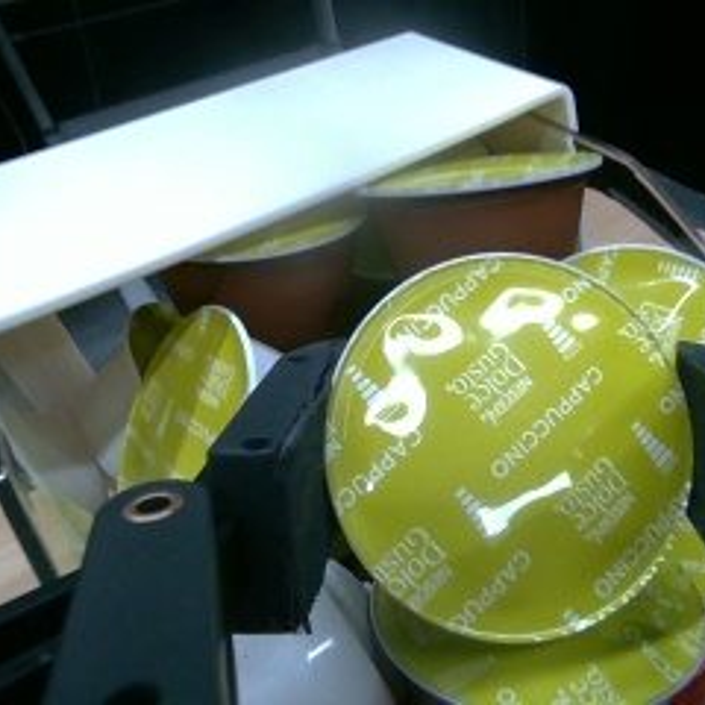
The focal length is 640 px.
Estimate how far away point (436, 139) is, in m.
0.13
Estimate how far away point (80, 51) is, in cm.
151.7
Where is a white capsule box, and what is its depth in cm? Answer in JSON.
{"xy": [192, 163], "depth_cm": 13.4}
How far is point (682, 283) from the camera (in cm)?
11.8
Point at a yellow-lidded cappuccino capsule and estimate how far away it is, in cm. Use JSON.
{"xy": [503, 442], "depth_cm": 7.6}
